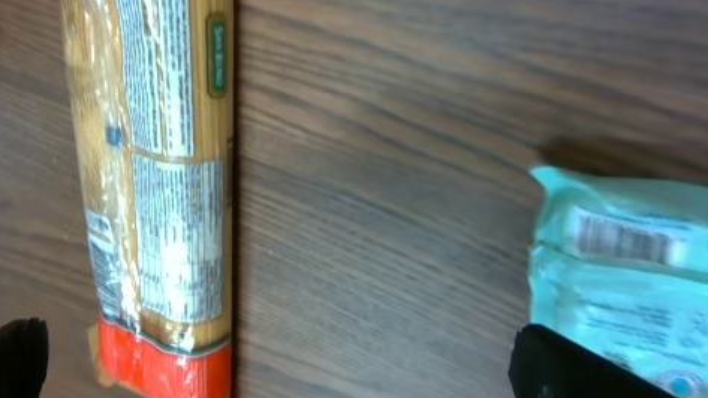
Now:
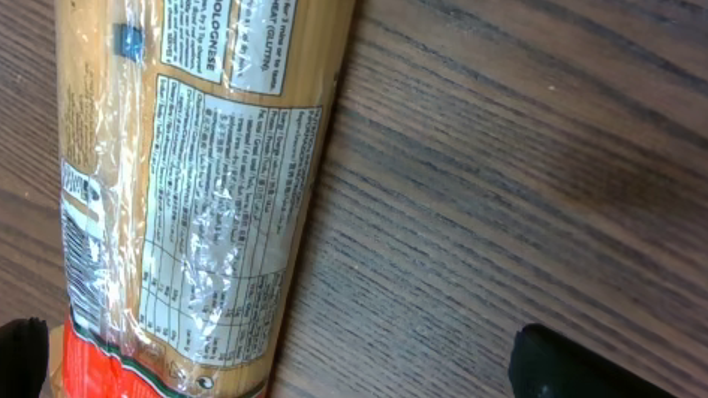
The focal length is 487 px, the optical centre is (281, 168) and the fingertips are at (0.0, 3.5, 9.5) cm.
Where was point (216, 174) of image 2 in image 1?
[168, 203]
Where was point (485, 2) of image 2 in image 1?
[300, 90]
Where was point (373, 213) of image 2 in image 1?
[271, 216]
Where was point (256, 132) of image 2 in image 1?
[185, 177]
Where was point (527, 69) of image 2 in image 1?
[329, 124]
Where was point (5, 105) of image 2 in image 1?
[46, 179]
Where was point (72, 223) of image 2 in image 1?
[95, 247]
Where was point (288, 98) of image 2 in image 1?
[199, 157]
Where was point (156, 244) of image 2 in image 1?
[144, 250]
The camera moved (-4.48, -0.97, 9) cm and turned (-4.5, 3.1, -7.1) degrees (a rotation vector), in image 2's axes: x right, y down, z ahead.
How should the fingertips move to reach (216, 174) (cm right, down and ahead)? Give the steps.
Same point in image 1: (168, 203)
Lens distortion: small
With the camera's turn undone = (168, 203) rotated by (4.5, -3.1, 7.1) degrees = (139, 149)
Parallax in x = 139 - 216 = -77 px
Pixels from centre = 139 - 281 = -142 px
Depth = (focal length · move right - pixels from centre · move ahead) / parallax = (487 · (-4.48) - (-142) · 9) / (-77) = (-2181.76 - (-1278)) / (-77) = -903.76 / (-77) = 11.7 cm
Right of the camera = (x - centre x) · depth / focal length = (216 - 281) · 11.7 / 487 = -1.6 cm
Down from the camera = (y - centre y) · depth / focal length = (174 - 168) · 11.7 / 487 = 0.1 cm
From the fingertips = (right, down, depth) - fingertips = (-1.6, 0.1, 11.7) - (0.0, 3.5, 9.5) = (-1.6, -3.4, 2.2) cm
Would the fingertips close on that exact spot? no
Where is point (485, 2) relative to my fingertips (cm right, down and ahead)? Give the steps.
Same point in image 1: (300, 90)
Lens distortion: small
With the camera's turn undone = (300, 90) rotated by (4.5, -3.1, 7.1) degrees = (286, 52)
Parallax in x = 286 - 485 = -199 px
Pixels from centre = 286 - 281 = 5 px
Depth = (focal length · move right - pixels from centre · move ahead) / parallax = (487 · (-4.48) - 5 · 9) / (-199) = (-2181.76 - 45) / (-199) = -2226.76 / (-199) = 11.2 cm
Right of the camera = (x - centre x) · depth / focal length = (485 - 281) · 11.2 / 487 = 4.7 cm
Down from the camera = (y - centre y) · depth / focal length = (2 - 168) · 11.2 / 487 = -3.8 cm
From the fingertips = (right, down, depth) - fingertips = (4.7, -3.8, 11.2) - (0.0, 3.5, 9.5) = (4.7, -7.3, 1.7) cm
Would the fingertips close on that exact spot? no
